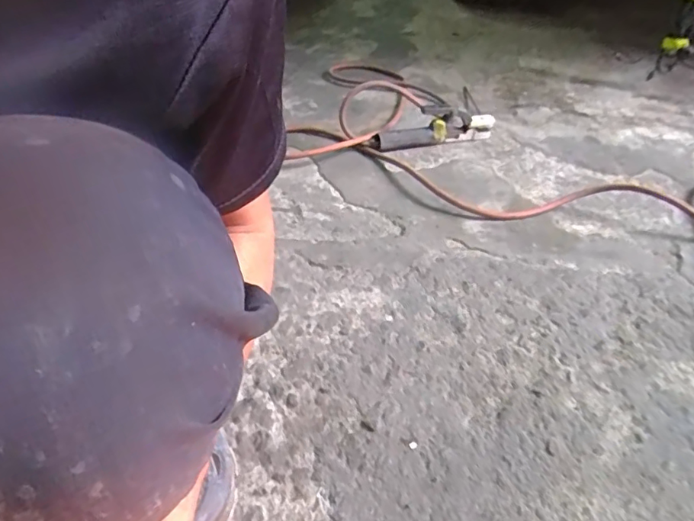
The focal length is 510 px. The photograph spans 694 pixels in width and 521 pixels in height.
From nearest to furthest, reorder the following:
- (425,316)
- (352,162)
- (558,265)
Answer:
1. (425,316)
2. (558,265)
3. (352,162)

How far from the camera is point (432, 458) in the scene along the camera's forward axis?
0.489 metres

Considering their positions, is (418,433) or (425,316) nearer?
(418,433)

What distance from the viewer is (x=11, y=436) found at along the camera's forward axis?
0.105 metres

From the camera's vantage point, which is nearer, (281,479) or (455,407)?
(281,479)

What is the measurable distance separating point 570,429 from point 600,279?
0.239 meters

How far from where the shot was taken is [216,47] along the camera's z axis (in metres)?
0.222

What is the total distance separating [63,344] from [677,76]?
4.899 feet

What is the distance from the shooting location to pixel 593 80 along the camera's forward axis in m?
1.244

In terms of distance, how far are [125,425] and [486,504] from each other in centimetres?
43.0

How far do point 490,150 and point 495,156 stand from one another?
1.9 cm

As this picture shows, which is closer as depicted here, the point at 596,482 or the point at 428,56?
the point at 596,482

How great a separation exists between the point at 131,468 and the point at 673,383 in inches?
23.80

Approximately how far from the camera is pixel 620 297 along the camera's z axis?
25.78 inches

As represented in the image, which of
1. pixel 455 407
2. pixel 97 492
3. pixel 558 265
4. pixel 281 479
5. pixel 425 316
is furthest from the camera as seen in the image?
pixel 558 265

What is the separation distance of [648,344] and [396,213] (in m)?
0.365

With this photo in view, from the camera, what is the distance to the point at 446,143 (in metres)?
0.947

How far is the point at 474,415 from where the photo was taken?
52.6cm

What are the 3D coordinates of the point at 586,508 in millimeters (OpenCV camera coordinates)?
(215, 225, 466)

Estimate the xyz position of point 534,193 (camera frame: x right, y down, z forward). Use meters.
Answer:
(0.303, -0.108, 0.849)

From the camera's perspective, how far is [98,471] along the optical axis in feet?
0.374

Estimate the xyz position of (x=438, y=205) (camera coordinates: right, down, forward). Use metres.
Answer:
(0.139, -0.083, 0.790)

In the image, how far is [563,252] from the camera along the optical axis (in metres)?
0.719
